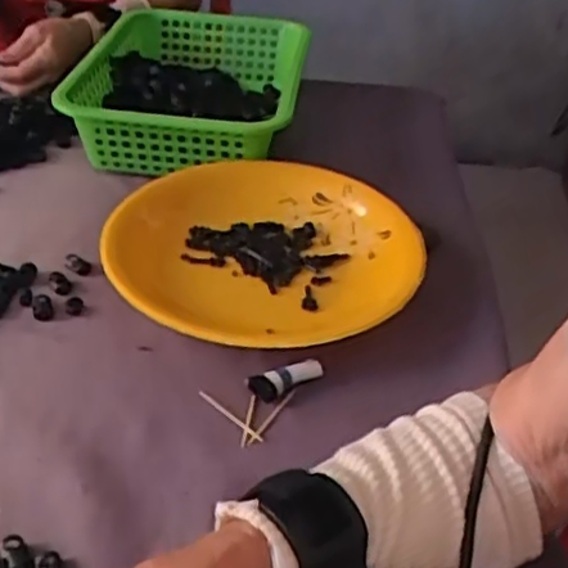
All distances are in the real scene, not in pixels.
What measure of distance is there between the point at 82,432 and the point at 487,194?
4.801 feet

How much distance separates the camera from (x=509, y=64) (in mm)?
1702

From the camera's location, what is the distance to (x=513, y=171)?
178.3 centimetres

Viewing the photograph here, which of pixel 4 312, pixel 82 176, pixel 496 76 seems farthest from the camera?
pixel 496 76

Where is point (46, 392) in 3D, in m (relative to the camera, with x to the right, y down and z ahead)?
(-0.156, 0.071, 0.503)

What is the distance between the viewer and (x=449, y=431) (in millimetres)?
364

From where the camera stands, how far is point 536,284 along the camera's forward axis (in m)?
1.825

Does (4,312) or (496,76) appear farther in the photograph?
(496,76)

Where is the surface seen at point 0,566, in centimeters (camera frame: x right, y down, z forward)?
(-14.6, 14.5, 39.8)

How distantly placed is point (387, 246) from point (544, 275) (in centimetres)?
128.8

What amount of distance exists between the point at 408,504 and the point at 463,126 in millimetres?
1470

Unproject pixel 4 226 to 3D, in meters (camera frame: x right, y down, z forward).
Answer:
(-0.248, -0.051, 0.672)

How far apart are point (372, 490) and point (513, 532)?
0.083m

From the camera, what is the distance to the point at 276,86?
0.906 metres

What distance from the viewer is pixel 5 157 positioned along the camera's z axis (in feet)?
2.466

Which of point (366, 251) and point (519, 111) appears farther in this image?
point (519, 111)

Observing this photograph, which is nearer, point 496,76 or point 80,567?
point 80,567

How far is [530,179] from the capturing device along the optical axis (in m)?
1.800

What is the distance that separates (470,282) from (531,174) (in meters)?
1.244

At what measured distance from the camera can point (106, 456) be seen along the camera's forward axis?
0.461 meters

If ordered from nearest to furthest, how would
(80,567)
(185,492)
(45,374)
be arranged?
(80,567)
(185,492)
(45,374)

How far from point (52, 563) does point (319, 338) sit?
8.46 inches

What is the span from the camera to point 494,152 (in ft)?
5.759
